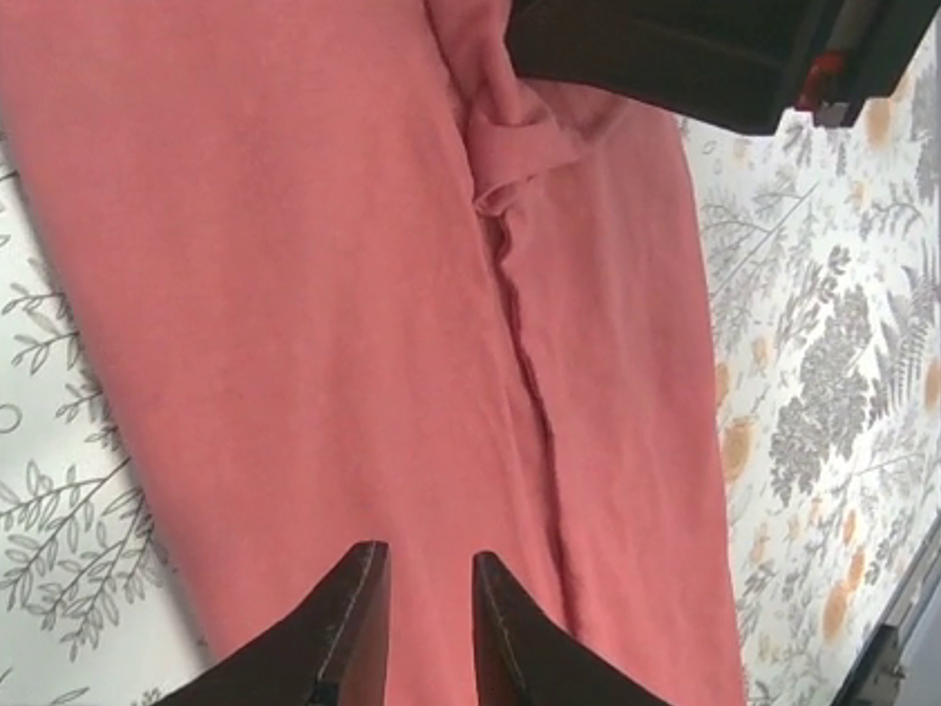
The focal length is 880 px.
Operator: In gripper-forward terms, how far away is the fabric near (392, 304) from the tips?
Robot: The remaining forward travel before the fingers are even with the fabric near (392, 304) is 10.4 centimetres.
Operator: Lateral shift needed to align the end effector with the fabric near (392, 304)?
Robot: The side offset from the fingertips to the fabric near (392, 304) works out to 1.0 centimetres to the left.
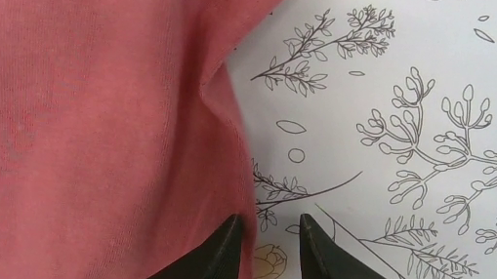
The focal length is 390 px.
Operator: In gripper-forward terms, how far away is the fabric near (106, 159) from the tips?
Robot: The remaining forward travel before the fingers are even with the fabric near (106, 159) is 1.2 centimetres.
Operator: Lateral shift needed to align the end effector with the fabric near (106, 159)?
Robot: The side offset from the fingertips to the fabric near (106, 159) works out to 5.9 centimetres to the left.
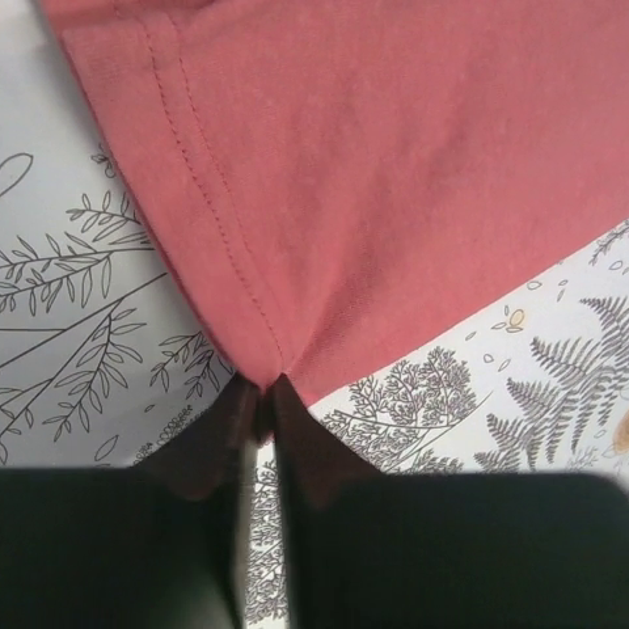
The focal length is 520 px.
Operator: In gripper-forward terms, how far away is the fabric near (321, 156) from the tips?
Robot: The remaining forward travel before the fingers are even with the fabric near (321, 156) is 3.5 centimetres.
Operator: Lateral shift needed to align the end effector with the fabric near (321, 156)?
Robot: The side offset from the fingertips to the fabric near (321, 156) works out to 1.5 centimetres to the right.
